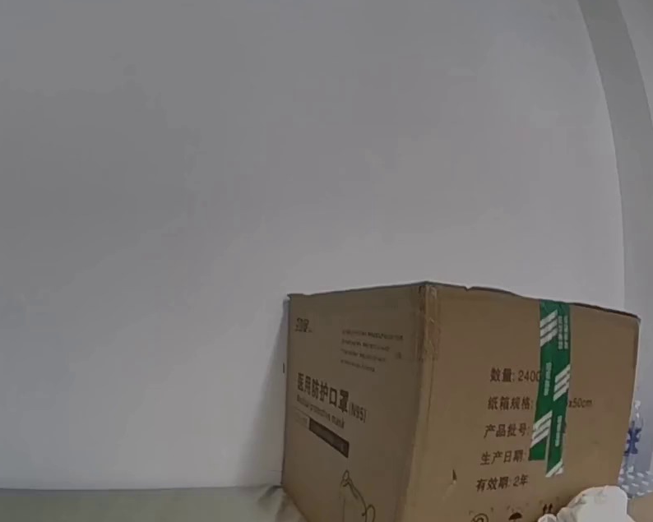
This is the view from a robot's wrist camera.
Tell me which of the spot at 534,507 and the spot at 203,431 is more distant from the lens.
the spot at 203,431
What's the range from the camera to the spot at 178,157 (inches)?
44.9 in
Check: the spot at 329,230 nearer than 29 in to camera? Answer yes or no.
no
